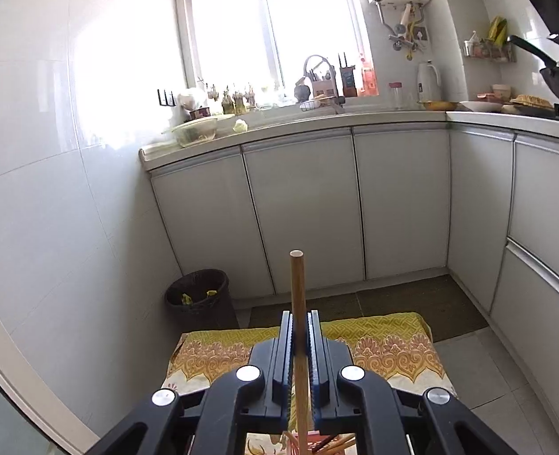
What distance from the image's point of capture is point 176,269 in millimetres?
1135

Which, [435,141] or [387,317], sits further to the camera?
[435,141]

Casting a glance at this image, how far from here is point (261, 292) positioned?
1190 mm

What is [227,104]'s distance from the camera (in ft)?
4.713

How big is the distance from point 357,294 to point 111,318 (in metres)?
1.007

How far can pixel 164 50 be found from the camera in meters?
1.200

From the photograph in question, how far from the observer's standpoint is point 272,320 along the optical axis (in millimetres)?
1160

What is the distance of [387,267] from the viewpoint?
1.123 m

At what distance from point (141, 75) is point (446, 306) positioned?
66.04 inches

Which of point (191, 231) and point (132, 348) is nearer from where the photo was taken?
point (132, 348)

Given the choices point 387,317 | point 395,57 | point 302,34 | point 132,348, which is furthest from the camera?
point 302,34

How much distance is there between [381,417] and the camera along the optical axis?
54 millimetres

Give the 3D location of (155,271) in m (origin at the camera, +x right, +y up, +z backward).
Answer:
(-0.479, -0.159, -0.967)

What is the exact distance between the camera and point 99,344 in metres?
0.586

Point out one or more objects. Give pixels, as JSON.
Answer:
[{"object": "single wooden chopstick", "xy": [297, 351]}]

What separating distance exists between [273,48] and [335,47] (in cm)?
36.7

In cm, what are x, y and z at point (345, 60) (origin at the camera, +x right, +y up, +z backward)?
(35.5, 96.7, -132.9)

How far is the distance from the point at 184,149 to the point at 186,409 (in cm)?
101.7
